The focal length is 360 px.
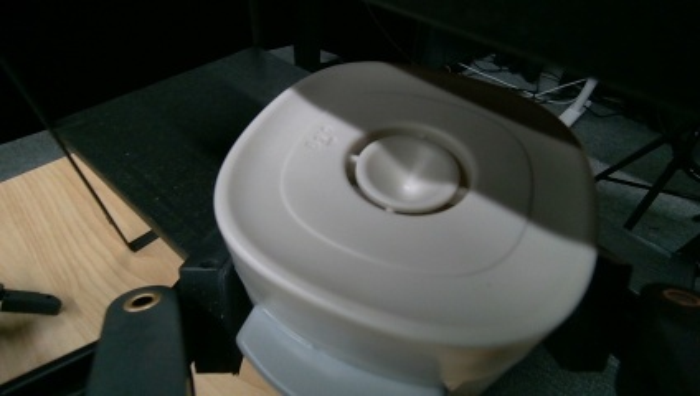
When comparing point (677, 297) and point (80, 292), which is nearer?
point (677, 297)

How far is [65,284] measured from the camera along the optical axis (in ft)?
1.193

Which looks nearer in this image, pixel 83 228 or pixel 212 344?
pixel 212 344

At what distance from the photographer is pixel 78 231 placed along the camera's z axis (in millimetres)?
404

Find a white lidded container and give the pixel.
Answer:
(405, 223)

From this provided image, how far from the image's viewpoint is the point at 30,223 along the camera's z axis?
1.337 ft

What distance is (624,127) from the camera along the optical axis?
1697 mm

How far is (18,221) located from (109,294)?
0.162 m

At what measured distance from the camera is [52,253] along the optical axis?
38.5 centimetres

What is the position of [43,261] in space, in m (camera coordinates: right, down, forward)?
(-0.325, 0.068, 0.379)

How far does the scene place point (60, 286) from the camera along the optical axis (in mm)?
362

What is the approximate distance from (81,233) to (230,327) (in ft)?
1.423

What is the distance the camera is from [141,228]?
0.411 meters

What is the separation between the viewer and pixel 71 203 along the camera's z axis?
1.408ft

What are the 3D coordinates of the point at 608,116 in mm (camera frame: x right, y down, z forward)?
(1275, -401, 1753)

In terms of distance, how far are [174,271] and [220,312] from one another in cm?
34.6

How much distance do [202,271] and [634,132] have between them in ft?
7.004
